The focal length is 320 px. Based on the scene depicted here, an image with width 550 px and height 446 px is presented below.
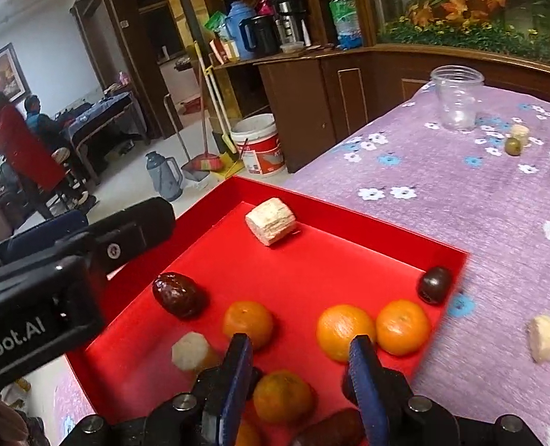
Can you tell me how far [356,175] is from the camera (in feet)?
1.14

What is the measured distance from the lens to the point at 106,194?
2708 millimetres

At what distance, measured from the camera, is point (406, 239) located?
0.702 ft

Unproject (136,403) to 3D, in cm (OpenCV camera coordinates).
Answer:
(-10.4, 12.6, 18.6)

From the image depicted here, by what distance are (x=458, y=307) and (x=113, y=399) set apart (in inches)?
10.45

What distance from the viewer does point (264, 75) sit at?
1.57m

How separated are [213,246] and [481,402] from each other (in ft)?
0.83

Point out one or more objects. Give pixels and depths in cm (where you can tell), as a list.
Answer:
- pale cut chunk (270, 221): 25.9 cm
- red tray (345, 235): 25.8 cm
- white bucket (258, 145): 187.6 cm
- red coat (23, 145)
- dark plum (435, 284): 18.2 cm
- green olive-like fruit (513, 145): 30.6 cm

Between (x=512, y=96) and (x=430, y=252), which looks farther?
(x=512, y=96)

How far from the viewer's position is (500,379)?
0.14 metres

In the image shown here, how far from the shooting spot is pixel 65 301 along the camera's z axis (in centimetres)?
6.5

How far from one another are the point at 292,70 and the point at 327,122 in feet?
1.04

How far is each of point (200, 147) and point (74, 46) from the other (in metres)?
3.09

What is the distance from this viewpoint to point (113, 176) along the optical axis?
3.08 metres

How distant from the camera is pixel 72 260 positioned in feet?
0.21

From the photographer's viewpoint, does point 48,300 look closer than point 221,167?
Yes

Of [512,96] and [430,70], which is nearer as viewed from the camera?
[512,96]

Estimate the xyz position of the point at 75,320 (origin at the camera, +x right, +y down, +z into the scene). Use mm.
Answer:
(-52, 23, 67)
